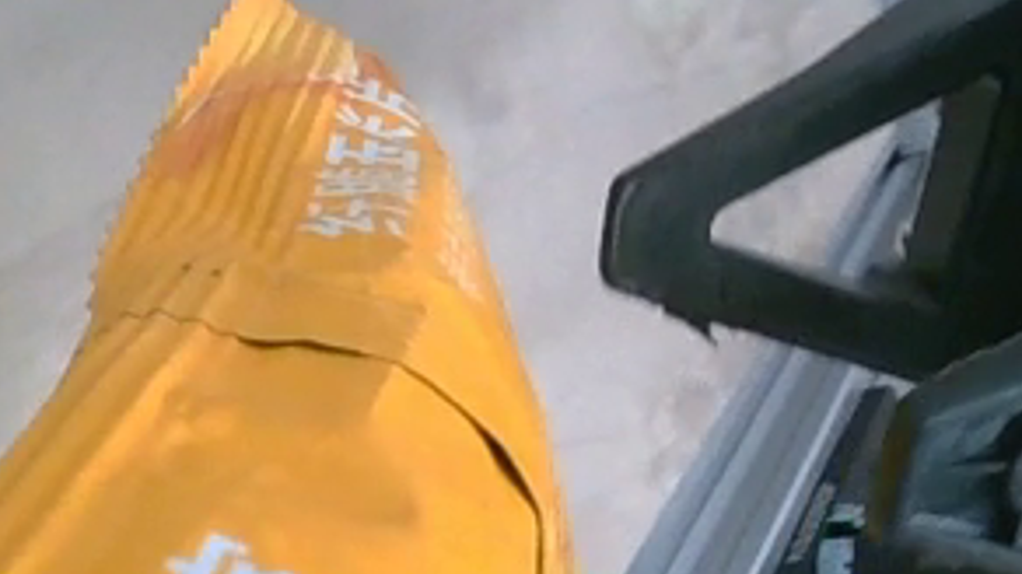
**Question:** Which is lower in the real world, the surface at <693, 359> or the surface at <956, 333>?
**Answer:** The surface at <693, 359> is lower.

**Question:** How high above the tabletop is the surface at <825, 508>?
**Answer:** Its height is 0.0 inches.

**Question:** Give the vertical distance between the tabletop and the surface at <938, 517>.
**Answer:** Its height is 5.5 inches.

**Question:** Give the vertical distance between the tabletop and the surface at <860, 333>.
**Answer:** It's 4.5 inches up.

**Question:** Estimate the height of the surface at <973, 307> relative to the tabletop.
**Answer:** It's 4.9 inches up.

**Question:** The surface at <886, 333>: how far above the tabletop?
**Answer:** It's 4.5 inches up.

